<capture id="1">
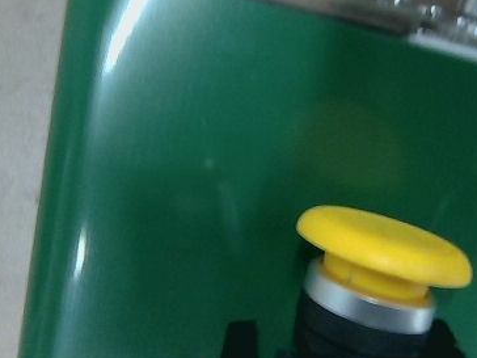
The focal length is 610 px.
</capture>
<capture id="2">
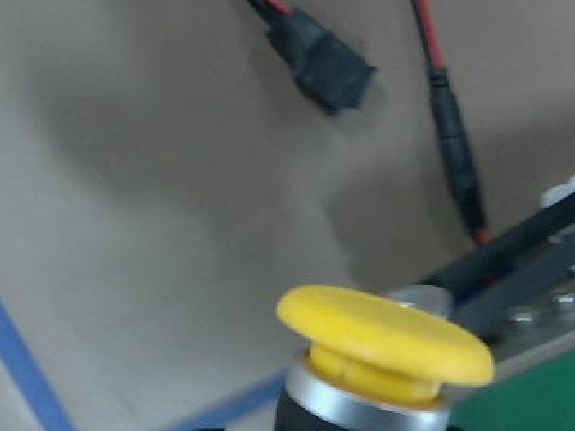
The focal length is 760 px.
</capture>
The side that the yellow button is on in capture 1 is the right.
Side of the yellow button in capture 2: right.
